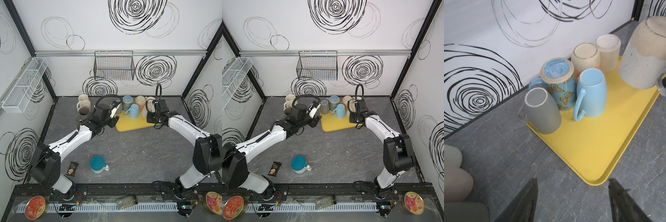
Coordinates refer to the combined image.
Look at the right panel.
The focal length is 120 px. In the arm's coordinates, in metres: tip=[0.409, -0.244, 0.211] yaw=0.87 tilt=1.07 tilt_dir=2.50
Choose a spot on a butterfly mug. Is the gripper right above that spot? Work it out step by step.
Butterfly mug: pixel (563, 92)
Spot straight below the gripper: (583, 196)
Gap right in the picture ≈ -0.033 m
Gap up in the picture ≈ 0.202 m
Picture right, in the arm's axes = (cos(yaw), sin(yaw)) = (cos(0.87), sin(0.87)) = (0.645, 0.764)
Picture up, in the arm's axes = (-sin(yaw), cos(yaw)) = (-0.764, 0.645)
Move = gap right × picture right + gap up × picture up = -0.033 × (0.645, 0.764) + 0.202 × (-0.764, 0.645) = (-0.176, 0.105) m
Target = tip + move = (0.409, -0.244) + (-0.176, 0.105) = (0.233, -0.139) m
Length of the move = √((-0.176)² + 0.105²) = 0.205 m
Lined up (within 0.02 m)? 0.205 ≥ 0.02, so no
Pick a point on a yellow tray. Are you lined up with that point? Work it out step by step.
Yellow tray: pixel (588, 153)
Spot straight below the gripper: (583, 196)
Gap right in the picture ≈ 0.018 m
Gap up in the picture ≈ 0.082 m
Picture right, in the arm's axes = (cos(yaw), sin(yaw)) = (cos(0.87), sin(0.87)) = (0.645, 0.764)
Picture up, in the arm's axes = (-sin(yaw), cos(yaw)) = (-0.764, 0.645)
Move = gap right × picture right + gap up × picture up = 0.018 × (0.645, 0.764) + 0.082 × (-0.764, 0.645) = (-0.051, 0.067) m
Target = tip + move = (0.409, -0.244) + (-0.051, 0.067) = (0.358, -0.177) m
Length of the move = √((-0.051)² + 0.067²) = 0.084 m
Lined up (within 0.02 m)? 0.084 ≥ 0.02, so no
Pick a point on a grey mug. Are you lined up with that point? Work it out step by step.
Grey mug: pixel (544, 115)
Spot straight below the gripper: (583, 196)
Gap right in the picture ≈ -0.075 m
Gap up in the picture ≈ 0.145 m
Picture right, in the arm's axes = (cos(yaw), sin(yaw)) = (cos(0.87), sin(0.87)) = (0.645, 0.764)
Picture up, in the arm's axes = (-sin(yaw), cos(yaw)) = (-0.764, 0.645)
Move = gap right × picture right + gap up × picture up = -0.075 × (0.645, 0.764) + 0.145 × (-0.764, 0.645) = (-0.159, 0.036) m
Target = tip + move = (0.409, -0.244) + (-0.159, 0.036) = (0.250, -0.208) m
Length of the move = √((-0.159)² + 0.036²) = 0.163 m
Lined up (within 0.02 m)? 0.163 ≥ 0.02, so no
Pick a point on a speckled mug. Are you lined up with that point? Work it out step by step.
Speckled mug: pixel (646, 63)
Spot straight below the gripper: (583, 196)
Gap right in the picture ≈ 0.127 m
Gap up in the picture ≈ 0.175 m
Picture right, in the arm's axes = (cos(yaw), sin(yaw)) = (cos(0.87), sin(0.87)) = (0.645, 0.764)
Picture up, in the arm's axes = (-sin(yaw), cos(yaw)) = (-0.764, 0.645)
Move = gap right × picture right + gap up × picture up = 0.127 × (0.645, 0.764) + 0.175 × (-0.764, 0.645) = (-0.052, 0.210) m
Target = tip + move = (0.409, -0.244) + (-0.052, 0.210) = (0.357, -0.034) m
Length of the move = √((-0.052)² + 0.210²) = 0.216 m
Lined up (within 0.02 m)? 0.216 ≥ 0.02, so no
